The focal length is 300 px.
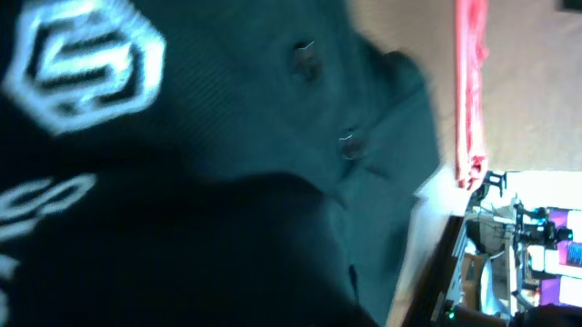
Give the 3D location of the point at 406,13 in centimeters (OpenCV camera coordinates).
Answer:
(11.5, -15.3, 29.8)

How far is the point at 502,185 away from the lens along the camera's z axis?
288.0cm

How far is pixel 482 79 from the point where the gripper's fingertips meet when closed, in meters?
0.76

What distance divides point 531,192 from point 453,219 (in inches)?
99.64

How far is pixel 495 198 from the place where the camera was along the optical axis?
2.85 meters

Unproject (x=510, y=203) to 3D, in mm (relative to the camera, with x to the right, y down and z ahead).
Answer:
(1790, 330, 2408)

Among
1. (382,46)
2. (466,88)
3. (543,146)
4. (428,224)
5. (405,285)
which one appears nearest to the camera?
(382,46)

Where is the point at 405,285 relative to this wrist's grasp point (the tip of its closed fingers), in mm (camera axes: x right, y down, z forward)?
(124, 101, 228)

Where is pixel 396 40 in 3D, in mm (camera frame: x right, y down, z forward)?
(98, -117, 278)

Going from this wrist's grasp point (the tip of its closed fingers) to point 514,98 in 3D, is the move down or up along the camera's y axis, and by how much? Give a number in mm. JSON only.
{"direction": "up", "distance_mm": 181}

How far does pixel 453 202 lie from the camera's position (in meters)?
0.51

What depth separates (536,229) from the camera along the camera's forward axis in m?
2.11

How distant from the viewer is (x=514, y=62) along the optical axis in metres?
0.64

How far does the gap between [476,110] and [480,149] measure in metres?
0.09

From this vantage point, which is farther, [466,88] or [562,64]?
[562,64]

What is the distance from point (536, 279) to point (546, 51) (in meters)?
2.10

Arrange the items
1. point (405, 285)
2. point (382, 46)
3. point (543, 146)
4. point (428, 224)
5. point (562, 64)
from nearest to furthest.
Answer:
point (382, 46) → point (405, 285) → point (428, 224) → point (562, 64) → point (543, 146)

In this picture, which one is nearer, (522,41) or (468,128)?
(468,128)

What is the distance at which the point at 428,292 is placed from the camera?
0.37 m

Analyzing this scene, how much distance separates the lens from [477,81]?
1.922 feet

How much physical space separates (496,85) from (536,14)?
0.15 m

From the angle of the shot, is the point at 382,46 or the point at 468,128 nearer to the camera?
the point at 382,46

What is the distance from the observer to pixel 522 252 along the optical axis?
6.890ft

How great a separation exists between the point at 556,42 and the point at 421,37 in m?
0.47

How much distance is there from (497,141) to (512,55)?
194 mm

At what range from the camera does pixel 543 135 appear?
2.144 feet
